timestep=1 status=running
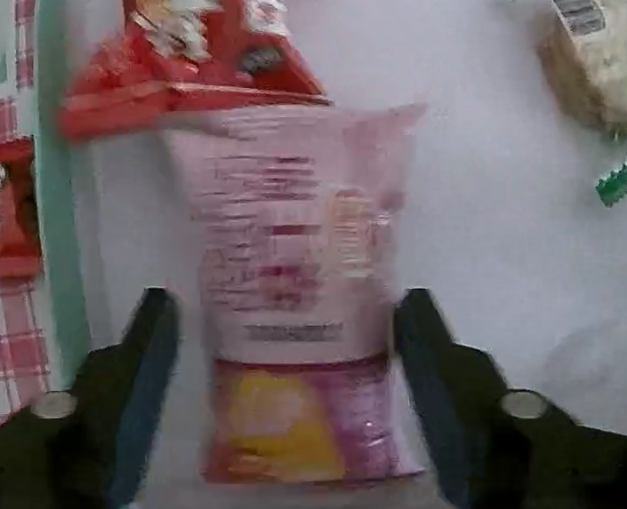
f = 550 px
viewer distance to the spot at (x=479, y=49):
16.8 centimeters
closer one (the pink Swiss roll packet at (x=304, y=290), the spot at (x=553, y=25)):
the pink Swiss roll packet at (x=304, y=290)
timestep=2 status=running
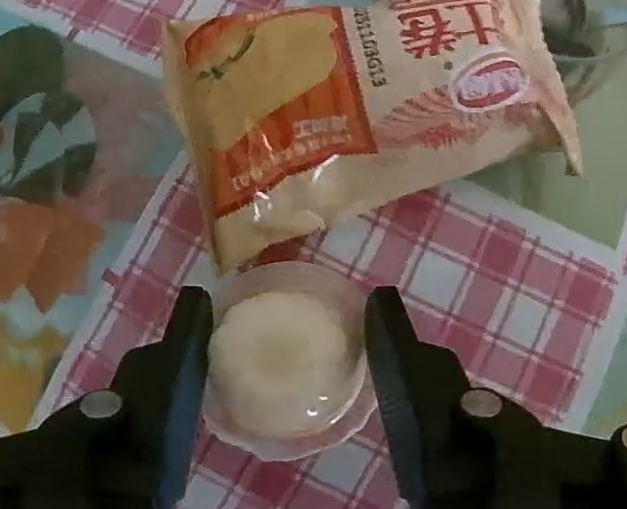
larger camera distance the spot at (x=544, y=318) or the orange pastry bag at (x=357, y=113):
the spot at (x=544, y=318)
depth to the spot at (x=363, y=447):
13.2 centimeters
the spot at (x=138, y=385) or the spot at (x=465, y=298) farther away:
the spot at (x=465, y=298)
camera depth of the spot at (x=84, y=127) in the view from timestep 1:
12.7 centimeters
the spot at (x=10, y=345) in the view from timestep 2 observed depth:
14.1 centimeters
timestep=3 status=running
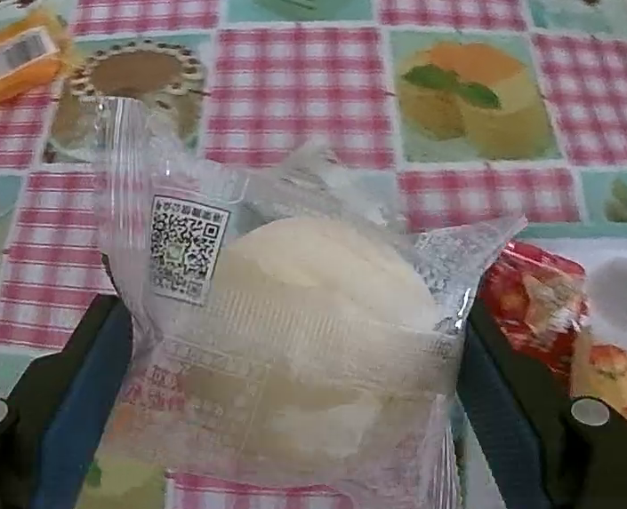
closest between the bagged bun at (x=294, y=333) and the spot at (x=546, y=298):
the bagged bun at (x=294, y=333)
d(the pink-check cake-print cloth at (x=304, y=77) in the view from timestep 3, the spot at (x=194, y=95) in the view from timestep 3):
7.9 centimeters
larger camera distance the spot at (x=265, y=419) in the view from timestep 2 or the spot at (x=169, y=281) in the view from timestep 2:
the spot at (x=169, y=281) in the view from timestep 2
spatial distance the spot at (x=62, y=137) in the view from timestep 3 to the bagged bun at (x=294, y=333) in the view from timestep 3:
31.7 centimeters
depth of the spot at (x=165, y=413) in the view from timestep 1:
15.1 centimeters
